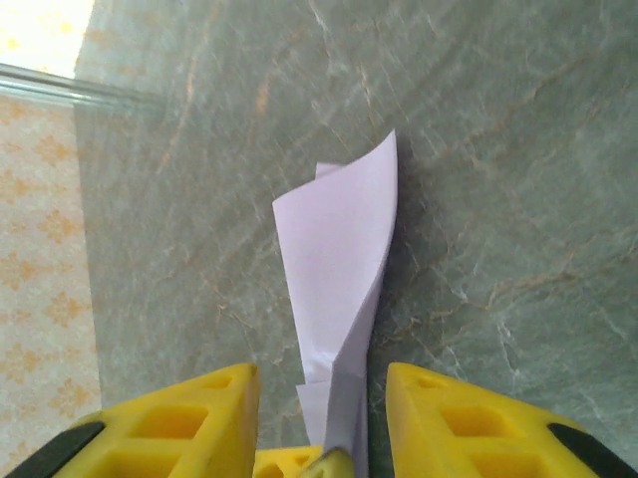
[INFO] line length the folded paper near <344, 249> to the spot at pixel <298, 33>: 5 inches.
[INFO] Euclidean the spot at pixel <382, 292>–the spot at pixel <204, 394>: 4 inches.
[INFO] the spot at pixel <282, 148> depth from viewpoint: 9 inches.
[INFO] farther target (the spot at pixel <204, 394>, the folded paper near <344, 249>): The folded paper near <344, 249>.
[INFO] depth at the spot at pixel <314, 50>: 8 inches.
